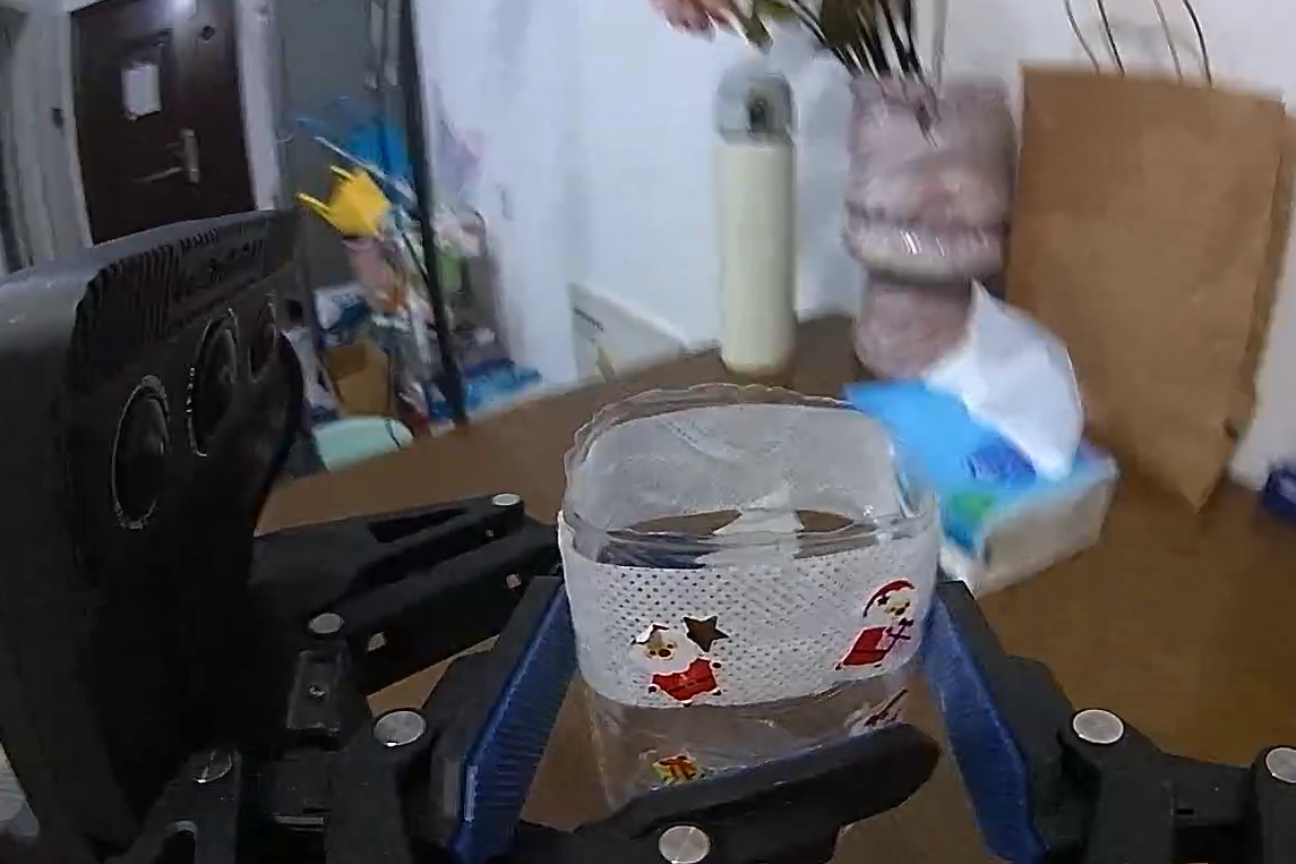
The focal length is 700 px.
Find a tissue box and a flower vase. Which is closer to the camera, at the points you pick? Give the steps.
Tissue box: pixel (1012, 521), depth ~ 31.5 cm
Flower vase: pixel (930, 179), depth ~ 46.3 cm
Comparison: 31.5 < 46.3
Closer to the camera: tissue box
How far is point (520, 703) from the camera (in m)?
0.091
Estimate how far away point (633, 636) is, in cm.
10.2
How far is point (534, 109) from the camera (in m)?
1.279
